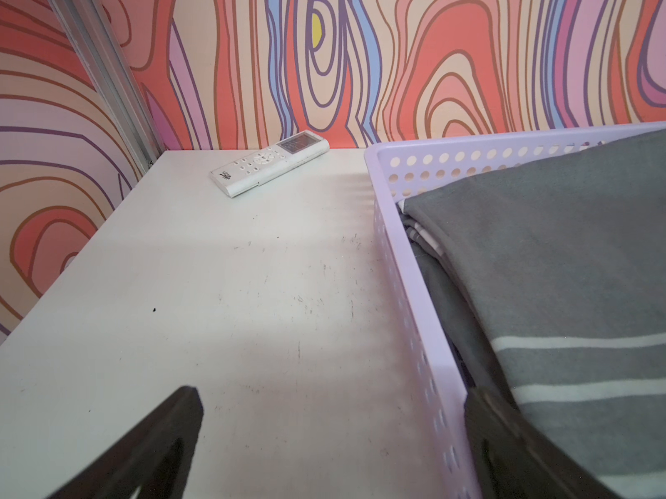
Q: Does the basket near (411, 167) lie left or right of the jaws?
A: right
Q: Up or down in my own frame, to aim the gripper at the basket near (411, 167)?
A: up
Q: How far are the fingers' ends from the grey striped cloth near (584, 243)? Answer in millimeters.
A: about 205 millimeters
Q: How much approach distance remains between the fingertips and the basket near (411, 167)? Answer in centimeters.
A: about 19.1 centimeters
